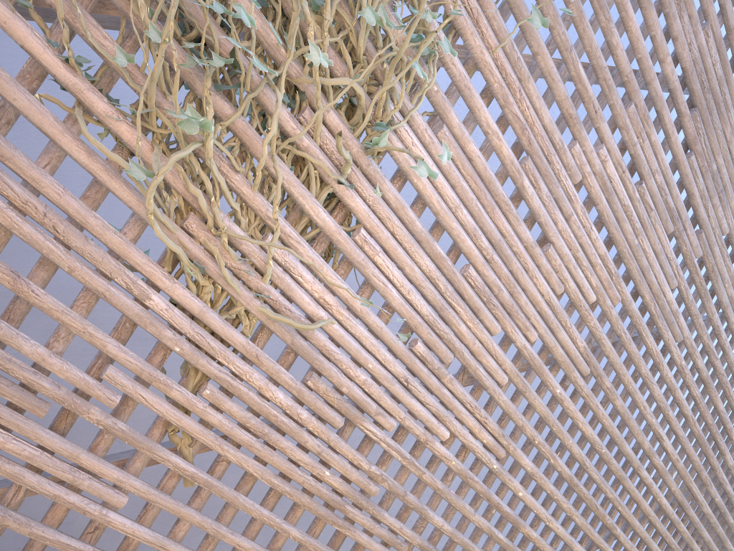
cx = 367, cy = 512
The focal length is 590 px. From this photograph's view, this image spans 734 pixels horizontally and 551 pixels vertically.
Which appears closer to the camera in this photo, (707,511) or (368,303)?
(368,303)

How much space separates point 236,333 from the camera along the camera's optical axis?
119cm

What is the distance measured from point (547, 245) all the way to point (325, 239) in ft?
2.26

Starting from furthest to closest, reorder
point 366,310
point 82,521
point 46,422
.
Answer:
1. point 82,521
2. point 46,422
3. point 366,310

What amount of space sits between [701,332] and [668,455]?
46 centimetres

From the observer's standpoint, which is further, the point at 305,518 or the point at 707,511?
the point at 305,518

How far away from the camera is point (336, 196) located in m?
1.27

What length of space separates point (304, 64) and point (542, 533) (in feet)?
5.00

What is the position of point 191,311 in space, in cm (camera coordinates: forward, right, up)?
(113, -34, 38)

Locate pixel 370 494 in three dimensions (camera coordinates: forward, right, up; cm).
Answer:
(151, 1, 5)

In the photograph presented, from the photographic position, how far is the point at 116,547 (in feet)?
8.58

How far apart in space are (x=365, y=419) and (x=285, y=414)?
19 centimetres

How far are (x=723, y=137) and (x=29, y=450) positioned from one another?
7.41 feet

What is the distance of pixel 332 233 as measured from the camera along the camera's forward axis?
4.09ft

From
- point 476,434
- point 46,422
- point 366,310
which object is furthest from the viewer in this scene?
point 46,422

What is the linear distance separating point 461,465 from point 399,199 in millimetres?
693

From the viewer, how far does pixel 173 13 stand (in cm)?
89

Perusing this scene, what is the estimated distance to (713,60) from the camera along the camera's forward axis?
1.80 metres

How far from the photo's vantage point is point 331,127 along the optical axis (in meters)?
1.19

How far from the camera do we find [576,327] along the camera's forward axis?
1.88 m

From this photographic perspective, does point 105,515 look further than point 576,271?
No

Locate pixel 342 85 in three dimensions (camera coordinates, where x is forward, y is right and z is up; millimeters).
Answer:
(1168, -48, 845)

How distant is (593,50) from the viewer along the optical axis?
1.51 meters
